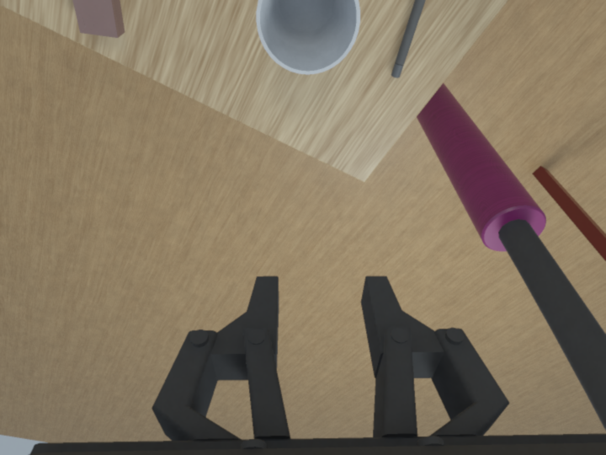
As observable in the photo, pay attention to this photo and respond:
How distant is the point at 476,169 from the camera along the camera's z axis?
0.61 m

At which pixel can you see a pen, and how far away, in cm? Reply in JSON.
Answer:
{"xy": [407, 37], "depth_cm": 39.2}

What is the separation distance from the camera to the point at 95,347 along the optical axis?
96.35 inches

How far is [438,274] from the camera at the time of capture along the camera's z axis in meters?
2.01

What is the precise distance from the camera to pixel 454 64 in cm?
42.0

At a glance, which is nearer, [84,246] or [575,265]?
[84,246]

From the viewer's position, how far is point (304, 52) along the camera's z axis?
36.5 centimetres

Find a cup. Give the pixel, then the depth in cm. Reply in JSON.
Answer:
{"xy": [308, 32], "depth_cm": 39.3}

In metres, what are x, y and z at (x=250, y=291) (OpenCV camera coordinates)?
(-0.289, 0.349, 2.091)

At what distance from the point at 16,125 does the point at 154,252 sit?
76.1cm

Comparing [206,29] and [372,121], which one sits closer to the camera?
[206,29]

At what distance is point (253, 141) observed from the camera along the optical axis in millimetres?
1494

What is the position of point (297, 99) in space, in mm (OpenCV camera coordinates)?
(-6, -150, 444)

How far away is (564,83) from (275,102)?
1374 millimetres

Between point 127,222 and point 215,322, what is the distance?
0.84m

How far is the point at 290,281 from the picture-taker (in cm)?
203.9

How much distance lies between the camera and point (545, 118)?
144.1 centimetres

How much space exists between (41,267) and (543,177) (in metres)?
2.39

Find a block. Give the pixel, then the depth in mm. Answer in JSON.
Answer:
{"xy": [99, 17], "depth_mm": 368}

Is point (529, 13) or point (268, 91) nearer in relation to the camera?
point (268, 91)
